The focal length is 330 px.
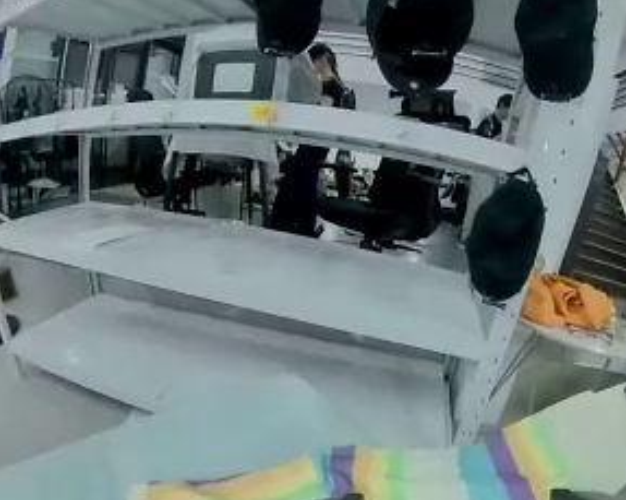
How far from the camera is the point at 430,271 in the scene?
44.64 inches

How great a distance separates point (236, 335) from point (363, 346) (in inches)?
21.78

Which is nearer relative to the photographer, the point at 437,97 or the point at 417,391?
the point at 417,391

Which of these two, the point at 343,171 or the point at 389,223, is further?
the point at 343,171

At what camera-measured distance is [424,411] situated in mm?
997

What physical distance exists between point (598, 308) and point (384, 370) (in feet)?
2.772

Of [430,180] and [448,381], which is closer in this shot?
[448,381]

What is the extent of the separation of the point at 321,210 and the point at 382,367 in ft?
2.575

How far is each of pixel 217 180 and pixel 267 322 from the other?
5.756 feet

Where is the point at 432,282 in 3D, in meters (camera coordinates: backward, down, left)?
(-1.021, 0.097, -0.380)

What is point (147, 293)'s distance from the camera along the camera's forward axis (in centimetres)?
174.3

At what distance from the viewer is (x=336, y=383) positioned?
1160 mm

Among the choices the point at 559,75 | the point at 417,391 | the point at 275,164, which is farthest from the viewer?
the point at 275,164

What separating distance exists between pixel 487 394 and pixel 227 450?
2.049 ft

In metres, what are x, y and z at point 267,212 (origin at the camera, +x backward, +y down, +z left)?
(-2.347, -0.245, 0.302)

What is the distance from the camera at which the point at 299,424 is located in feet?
1.134

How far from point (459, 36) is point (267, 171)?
1819 mm

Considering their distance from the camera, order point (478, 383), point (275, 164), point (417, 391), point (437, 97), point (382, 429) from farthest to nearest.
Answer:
point (275, 164) → point (437, 97) → point (417, 391) → point (382, 429) → point (478, 383)

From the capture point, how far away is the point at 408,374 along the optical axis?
1.210 m

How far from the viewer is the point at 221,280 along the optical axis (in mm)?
861

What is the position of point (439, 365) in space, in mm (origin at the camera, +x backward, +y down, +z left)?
(-1275, 489, -521)

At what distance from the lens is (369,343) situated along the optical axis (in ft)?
4.598

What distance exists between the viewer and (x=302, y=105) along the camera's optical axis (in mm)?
681
